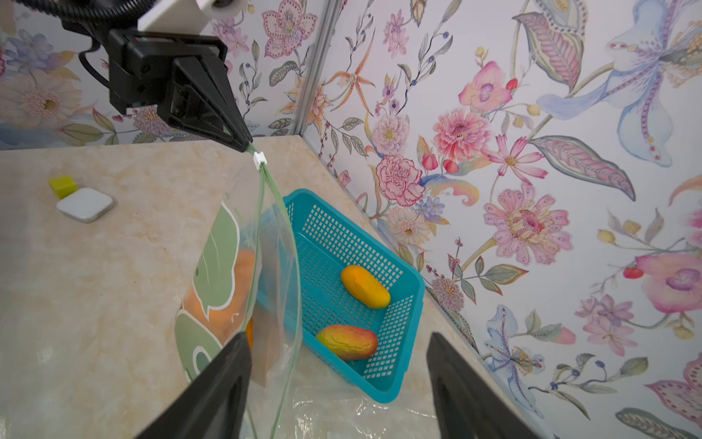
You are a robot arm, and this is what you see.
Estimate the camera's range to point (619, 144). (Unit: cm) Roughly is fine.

38 cm.

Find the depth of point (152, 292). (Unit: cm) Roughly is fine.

42 cm.

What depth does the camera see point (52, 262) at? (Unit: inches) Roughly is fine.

15 in.

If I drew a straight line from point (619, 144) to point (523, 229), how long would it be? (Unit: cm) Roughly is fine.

19 cm.

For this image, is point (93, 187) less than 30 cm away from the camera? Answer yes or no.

No.

